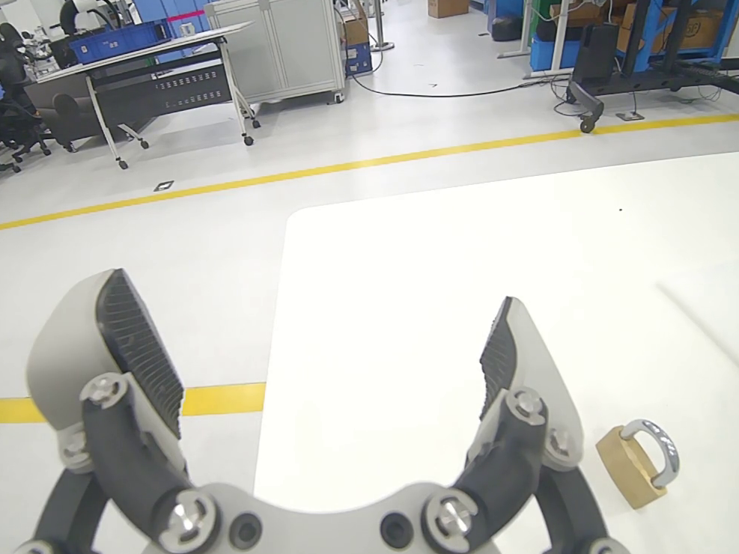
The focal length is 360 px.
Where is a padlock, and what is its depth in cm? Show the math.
Pixel: (625, 460)
Edges: (624, 427), (662, 495)
Size in the image = √((662 − 624)² + (495 − 427)²) = 78 px
True size ≈ 4.4 cm
Distance from the camera = focal length × true size ÷ size in the image = 360 × 4.4 ÷ 78 = 20.3 cm
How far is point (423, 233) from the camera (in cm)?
44.7
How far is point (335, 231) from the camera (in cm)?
47.7
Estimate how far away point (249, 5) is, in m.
2.723
